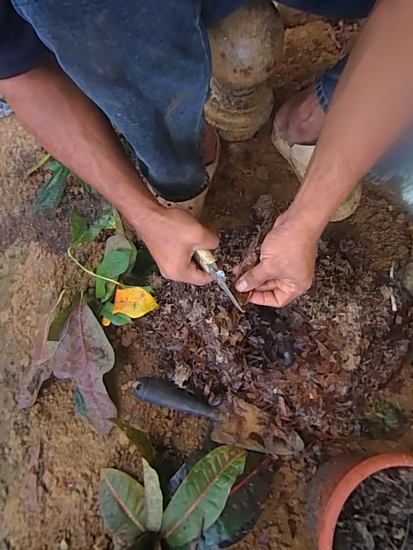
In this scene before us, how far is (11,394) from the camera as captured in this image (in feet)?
1.725

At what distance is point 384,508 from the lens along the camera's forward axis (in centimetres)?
36.3

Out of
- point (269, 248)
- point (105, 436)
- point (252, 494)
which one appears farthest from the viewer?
point (105, 436)

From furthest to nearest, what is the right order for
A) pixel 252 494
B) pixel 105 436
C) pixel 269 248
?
pixel 105 436 > pixel 252 494 > pixel 269 248

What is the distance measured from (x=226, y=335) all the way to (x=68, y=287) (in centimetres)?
30.9

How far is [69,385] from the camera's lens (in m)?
0.509

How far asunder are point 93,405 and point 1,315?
0.260m

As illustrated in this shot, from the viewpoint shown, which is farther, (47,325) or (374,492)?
(47,325)

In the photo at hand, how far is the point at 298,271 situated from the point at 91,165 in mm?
266

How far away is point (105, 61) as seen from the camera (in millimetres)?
225

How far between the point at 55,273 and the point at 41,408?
0.233 m

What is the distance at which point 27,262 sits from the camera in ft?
1.924

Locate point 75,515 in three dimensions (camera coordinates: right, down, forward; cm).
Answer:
(-19.9, 36.5, 46.2)

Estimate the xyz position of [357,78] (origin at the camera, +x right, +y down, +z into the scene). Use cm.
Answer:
(13.5, -17.5, 27.1)

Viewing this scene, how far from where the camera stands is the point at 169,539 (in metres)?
0.410

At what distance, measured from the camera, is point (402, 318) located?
50.2 centimetres

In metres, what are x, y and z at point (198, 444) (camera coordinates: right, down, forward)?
(-0.013, 0.259, 0.464)

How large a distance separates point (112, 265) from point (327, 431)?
420 millimetres

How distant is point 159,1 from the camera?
0.209 m

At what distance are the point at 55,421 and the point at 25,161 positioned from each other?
0.515 metres

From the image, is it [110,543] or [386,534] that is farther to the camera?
[110,543]

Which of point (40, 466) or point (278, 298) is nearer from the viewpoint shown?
point (278, 298)

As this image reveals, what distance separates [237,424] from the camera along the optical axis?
458mm
